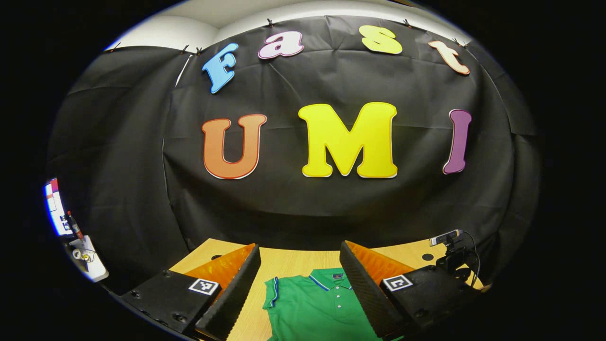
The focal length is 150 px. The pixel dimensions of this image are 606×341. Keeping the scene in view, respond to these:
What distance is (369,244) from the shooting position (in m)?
0.50

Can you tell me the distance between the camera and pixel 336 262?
15.61 inches

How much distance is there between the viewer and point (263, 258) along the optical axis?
42.7 cm
